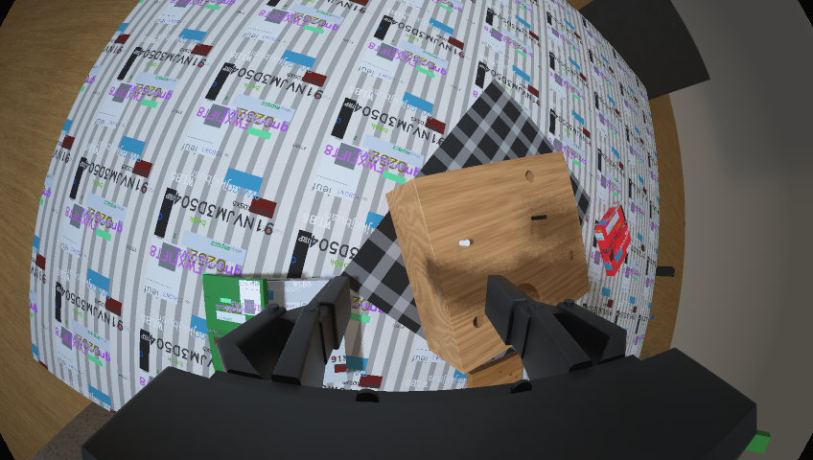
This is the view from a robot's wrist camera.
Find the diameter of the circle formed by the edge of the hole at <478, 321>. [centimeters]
1.2 centimetres

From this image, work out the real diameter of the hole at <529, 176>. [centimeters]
1.4 centimetres

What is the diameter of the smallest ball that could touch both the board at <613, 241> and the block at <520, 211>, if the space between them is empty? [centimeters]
15.9 centimetres

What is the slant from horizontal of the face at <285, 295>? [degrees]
0°

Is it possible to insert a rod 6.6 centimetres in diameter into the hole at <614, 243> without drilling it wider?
no

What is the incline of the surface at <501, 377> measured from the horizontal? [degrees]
1°

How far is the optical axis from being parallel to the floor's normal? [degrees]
21°

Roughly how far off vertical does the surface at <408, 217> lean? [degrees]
0°

